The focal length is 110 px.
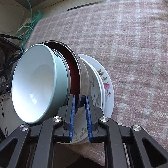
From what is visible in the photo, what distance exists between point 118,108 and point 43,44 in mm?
172

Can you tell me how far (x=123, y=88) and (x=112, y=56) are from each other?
0.073 m

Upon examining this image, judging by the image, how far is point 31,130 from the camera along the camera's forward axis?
0.072 metres

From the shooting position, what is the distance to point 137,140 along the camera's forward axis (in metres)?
0.059

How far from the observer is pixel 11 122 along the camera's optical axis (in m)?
0.449

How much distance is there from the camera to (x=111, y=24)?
0.759 feet

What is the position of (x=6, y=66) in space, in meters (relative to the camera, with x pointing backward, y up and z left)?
(-0.430, 0.076, 0.388)

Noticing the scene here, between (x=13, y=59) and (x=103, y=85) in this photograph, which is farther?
(x=13, y=59)

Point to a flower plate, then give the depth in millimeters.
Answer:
(106, 86), 192 millimeters

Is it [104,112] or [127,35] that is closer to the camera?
[104,112]

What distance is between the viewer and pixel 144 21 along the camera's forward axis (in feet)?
0.616

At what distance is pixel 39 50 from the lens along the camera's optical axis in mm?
139

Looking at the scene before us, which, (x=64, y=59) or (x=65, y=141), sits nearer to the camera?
(x=65, y=141)

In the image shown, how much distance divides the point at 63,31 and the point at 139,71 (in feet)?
0.857

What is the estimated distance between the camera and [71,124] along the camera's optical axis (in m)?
0.080

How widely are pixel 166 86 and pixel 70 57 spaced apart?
178mm

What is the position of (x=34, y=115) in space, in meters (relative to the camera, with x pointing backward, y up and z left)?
(-0.135, -0.045, 0.068)

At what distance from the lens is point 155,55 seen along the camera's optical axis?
0.172 meters
